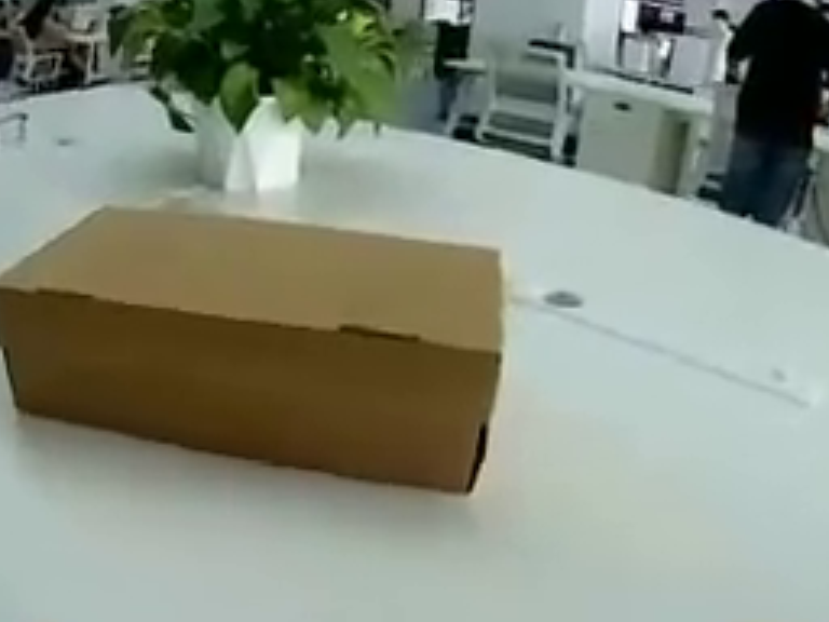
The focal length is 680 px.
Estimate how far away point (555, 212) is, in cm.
89.8
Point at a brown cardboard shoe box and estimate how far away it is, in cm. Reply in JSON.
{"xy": [299, 345], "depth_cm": 33.9}
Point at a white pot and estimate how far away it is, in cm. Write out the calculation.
Position in the image: (263, 157)
Opposite edges: (200, 150), (300, 145)
Apparent size = √((300 − 200)² + (150 − 145)²) = 100 px
True size ≈ 13.2 cm
Distance = focal length × true size ÷ apparent size = 680 × 13.2 ÷ 100 = 89.8 cm
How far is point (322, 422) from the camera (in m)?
0.361
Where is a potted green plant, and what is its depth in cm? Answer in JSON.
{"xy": [263, 59], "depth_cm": 74.5}
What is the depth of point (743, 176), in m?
2.562
